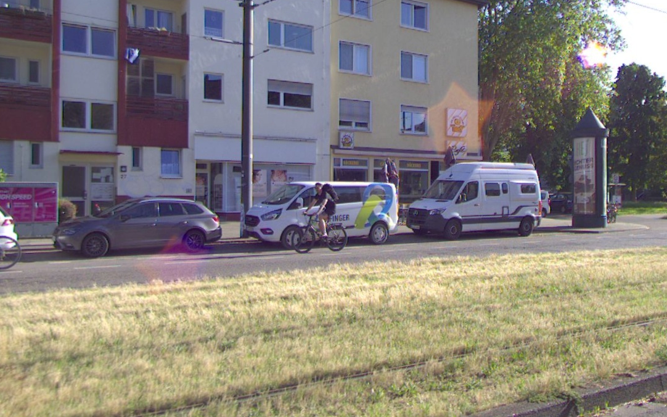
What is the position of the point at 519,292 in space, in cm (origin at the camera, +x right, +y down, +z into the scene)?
(238, 102, 776)

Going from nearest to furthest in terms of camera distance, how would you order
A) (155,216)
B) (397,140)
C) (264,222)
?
1. (155,216)
2. (264,222)
3. (397,140)

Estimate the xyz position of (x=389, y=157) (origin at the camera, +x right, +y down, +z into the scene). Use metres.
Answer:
(2.74, -2.42, 29.66)

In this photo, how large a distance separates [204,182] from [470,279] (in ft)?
83.4

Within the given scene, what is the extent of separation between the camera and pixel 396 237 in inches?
822

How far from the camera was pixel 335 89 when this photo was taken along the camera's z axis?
3093cm

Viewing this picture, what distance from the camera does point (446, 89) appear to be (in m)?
34.9

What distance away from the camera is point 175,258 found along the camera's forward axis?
1398 centimetres

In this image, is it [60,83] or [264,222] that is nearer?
[264,222]

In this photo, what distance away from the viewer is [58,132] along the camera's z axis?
2395cm

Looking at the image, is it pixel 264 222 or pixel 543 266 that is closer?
pixel 543 266

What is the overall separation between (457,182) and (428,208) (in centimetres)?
261

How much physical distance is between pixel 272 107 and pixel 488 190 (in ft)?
36.4

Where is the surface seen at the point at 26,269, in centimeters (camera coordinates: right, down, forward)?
(-583, 110, 1172)

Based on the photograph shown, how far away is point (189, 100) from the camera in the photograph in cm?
2646

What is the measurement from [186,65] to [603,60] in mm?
31338

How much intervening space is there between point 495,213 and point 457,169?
94.3 inches

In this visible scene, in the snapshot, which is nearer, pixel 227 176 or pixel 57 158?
pixel 57 158

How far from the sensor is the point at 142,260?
13385 millimetres

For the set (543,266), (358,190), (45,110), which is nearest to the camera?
(543,266)

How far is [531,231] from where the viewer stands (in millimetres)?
23382

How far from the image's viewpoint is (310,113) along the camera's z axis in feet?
97.2

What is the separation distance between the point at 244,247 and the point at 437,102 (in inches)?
792
